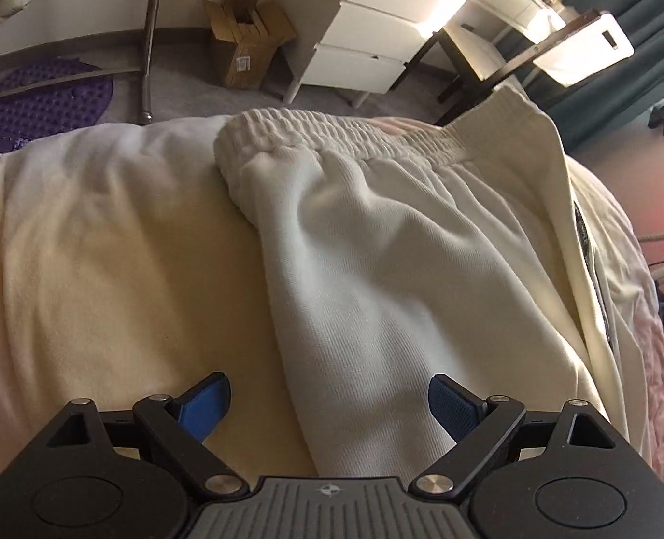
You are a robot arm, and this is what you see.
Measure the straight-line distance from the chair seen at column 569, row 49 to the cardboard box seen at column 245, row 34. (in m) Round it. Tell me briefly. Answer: Looks like 1.04 meters.
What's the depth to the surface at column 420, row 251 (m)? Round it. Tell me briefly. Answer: It's 0.19 meters away.
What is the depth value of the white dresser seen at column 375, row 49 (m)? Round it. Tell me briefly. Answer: Close to 1.00 meters.
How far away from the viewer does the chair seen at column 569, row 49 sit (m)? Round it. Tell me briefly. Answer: Looks like 0.81 meters.
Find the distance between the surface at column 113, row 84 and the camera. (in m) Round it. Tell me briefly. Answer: About 0.91 meters.
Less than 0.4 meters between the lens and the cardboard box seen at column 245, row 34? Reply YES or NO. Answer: NO
